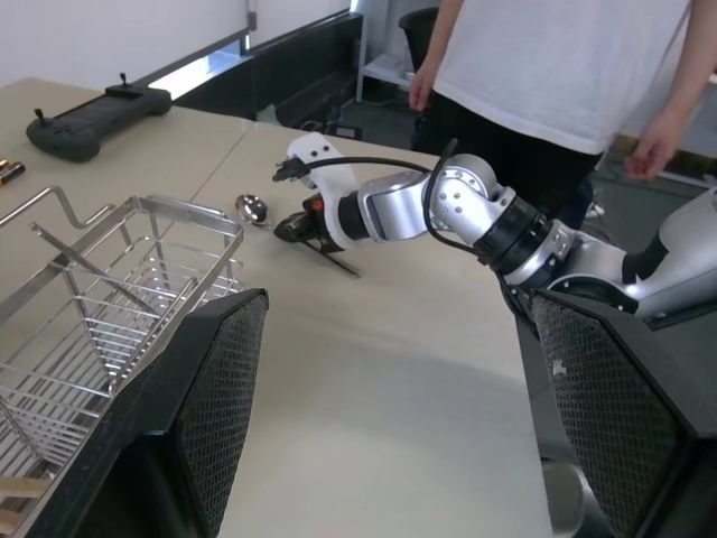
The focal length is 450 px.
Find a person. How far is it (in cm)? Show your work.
Location: (559, 67)
Endpoints: (415, 109), (692, 109)
Size in the image = 692 - 415 = 277 px
Actual size ≈ 52.1 cm
Distance from the camera = focal length * actual size / size in the image = 450 * 52.1 / 277 = 84.6 cm
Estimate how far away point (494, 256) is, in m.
0.355
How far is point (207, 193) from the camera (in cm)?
55.7
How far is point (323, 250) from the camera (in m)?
0.481
